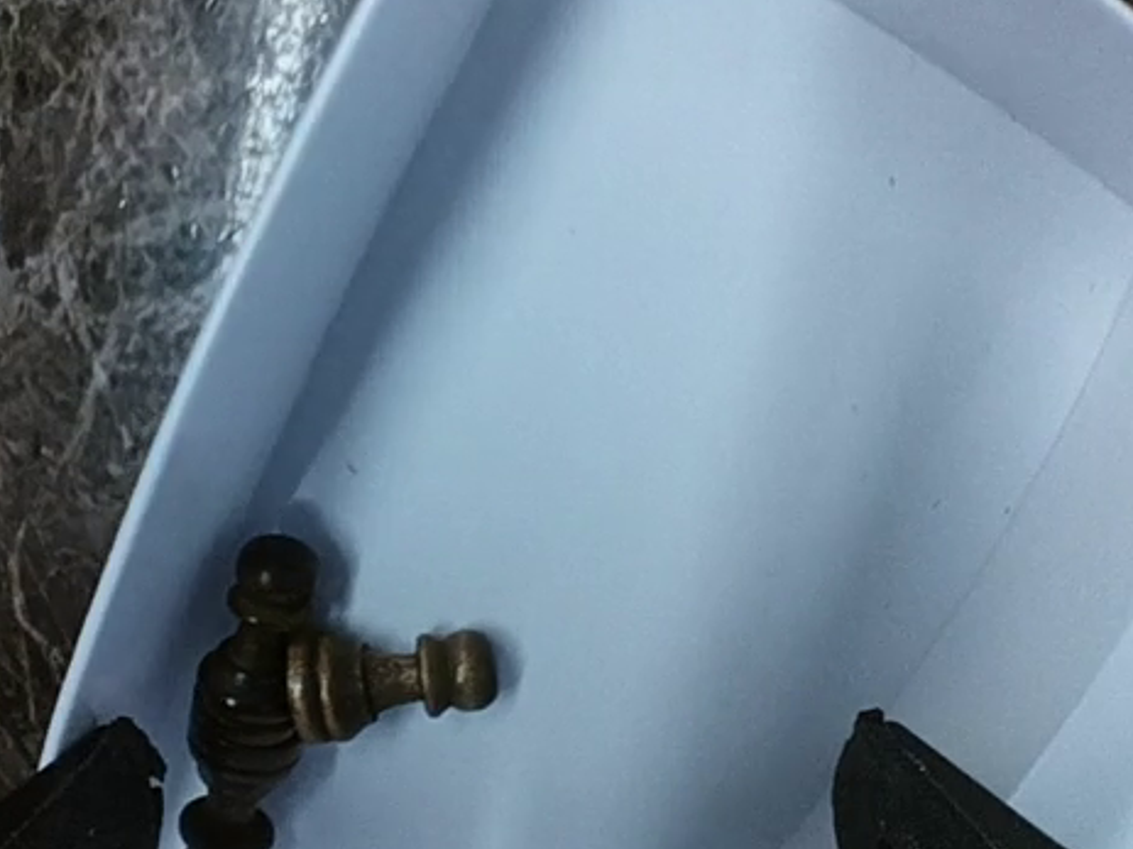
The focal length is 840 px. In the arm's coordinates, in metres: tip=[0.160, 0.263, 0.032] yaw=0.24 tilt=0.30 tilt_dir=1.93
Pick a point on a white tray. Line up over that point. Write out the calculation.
White tray: pixel (747, 314)
Going straight down, the gripper lands at: (503, 704)
Offset right in the image ≈ 0.031 m
Offset up in the image ≈ 0.055 m
Image right, in the arm's axes = (cos(yaw), sin(yaw)) = (cos(0.24), sin(0.24)) = (0.971, 0.238)
Image up, in the arm's axes = (-sin(yaw), cos(yaw)) = (-0.238, 0.971)
Move = offset right × image right + offset up × image up = 0.031 × (0.971, 0.238) + 0.055 × (-0.238, 0.971) = (0.017, 0.061) m
Target = tip + move = (0.160, 0.263) + (0.017, 0.061) = (0.177, 0.324) m
Length of the move = √(0.017² + 0.061²) = 0.063 m
Lined up to begin with (within 0.02 m)? 0.063 ≥ 0.02, so no
